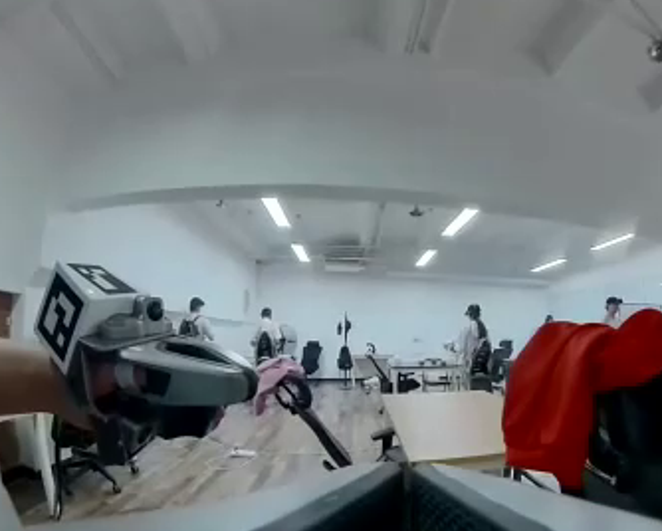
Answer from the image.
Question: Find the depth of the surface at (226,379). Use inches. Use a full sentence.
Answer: The distance from the camera to the surface at (226,379) is 8.3 inches.

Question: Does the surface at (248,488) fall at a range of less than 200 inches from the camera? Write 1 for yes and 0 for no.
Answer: 1

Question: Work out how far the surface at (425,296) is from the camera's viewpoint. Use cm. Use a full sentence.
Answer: From where the picture was taken, the surface at (425,296) is about 546.9 centimetres away.

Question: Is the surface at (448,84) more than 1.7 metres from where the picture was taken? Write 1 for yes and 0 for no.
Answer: 1

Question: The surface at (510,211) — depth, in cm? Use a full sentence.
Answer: The camera sees the surface at (510,211) at a depth of 212.1 centimetres.

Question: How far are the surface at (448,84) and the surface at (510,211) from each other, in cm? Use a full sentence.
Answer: From the surface at (448,84) to the surface at (510,211) it is 118.7 centimetres.

